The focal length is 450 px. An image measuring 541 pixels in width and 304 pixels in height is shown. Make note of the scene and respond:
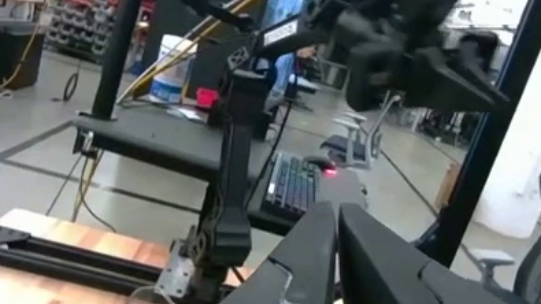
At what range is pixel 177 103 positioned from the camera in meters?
1.408

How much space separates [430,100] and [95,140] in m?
0.850

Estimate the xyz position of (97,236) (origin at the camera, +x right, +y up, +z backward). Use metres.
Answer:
(-0.346, -0.169, -0.916)

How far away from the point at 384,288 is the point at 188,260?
74.8 centimetres

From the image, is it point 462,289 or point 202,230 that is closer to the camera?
point 462,289

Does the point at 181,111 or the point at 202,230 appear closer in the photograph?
the point at 202,230

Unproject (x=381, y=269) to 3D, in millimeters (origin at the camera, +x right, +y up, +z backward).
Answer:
(18, -19, -71)

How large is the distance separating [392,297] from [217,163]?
97.0 cm

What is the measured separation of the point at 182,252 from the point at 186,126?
53.6 cm

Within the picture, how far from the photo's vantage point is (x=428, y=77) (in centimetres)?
43.1

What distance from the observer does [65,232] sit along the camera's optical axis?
89.6 cm

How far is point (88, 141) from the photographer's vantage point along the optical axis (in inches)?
42.89

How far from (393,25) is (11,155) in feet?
11.417

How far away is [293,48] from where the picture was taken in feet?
1.999

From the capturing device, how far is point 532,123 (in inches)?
147.73

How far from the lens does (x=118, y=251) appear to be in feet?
2.889

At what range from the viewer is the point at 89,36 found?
4.741m

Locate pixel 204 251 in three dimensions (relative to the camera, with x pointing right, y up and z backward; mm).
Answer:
(-105, -161, -731)

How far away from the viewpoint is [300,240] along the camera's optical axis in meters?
0.083

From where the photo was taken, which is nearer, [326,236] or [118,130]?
[326,236]

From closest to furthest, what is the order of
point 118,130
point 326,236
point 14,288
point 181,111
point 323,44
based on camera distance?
point 326,236 < point 323,44 < point 14,288 < point 118,130 < point 181,111

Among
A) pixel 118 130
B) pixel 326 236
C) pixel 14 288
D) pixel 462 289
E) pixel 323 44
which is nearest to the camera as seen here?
pixel 462 289

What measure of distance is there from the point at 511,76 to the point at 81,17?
16.109ft
